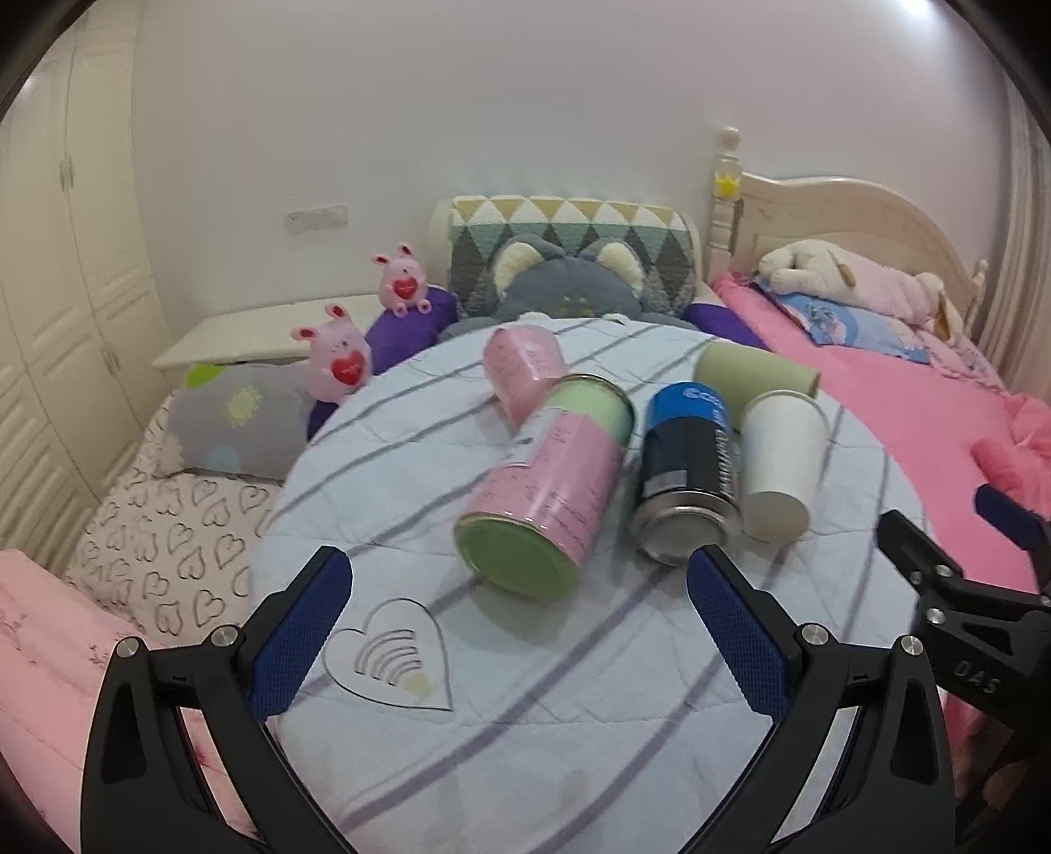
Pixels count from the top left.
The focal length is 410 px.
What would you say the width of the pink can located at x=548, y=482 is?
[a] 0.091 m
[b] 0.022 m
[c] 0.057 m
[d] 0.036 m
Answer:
c
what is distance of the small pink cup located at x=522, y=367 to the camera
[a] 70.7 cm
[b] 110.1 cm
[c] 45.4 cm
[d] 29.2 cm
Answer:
d
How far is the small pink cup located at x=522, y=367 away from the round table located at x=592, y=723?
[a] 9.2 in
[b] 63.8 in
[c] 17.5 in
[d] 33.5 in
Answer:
a
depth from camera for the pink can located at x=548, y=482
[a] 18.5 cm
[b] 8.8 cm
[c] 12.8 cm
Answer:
a
